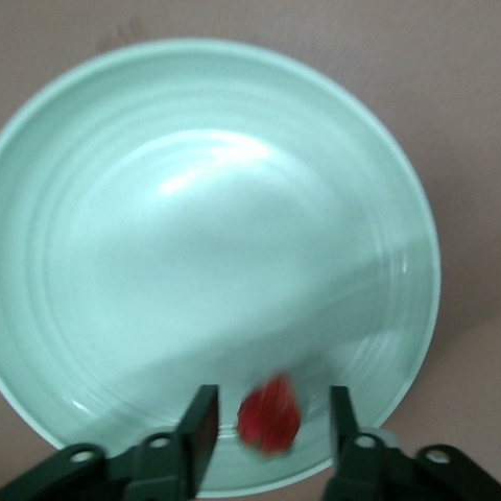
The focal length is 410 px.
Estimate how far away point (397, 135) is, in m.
0.186
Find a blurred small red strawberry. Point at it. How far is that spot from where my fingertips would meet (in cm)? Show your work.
Where the fingertips would meet: pixel (273, 407), depth ≈ 16.4 cm
Blurred small red strawberry: pixel (269, 416), depth ≈ 17.7 cm
Ahead = object depth − fingertip depth = 17.7 − 16.4 = 1.3 cm
Right of the fingertips ≈ -0.2 cm
Down from the fingertips ≈ 0.9 cm
Total distance = √(ahead² + right² + down²) = √(1.3² + (-0.2)² + 0.9²) = 1.6 cm
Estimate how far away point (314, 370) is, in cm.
19.7
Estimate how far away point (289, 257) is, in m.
0.188
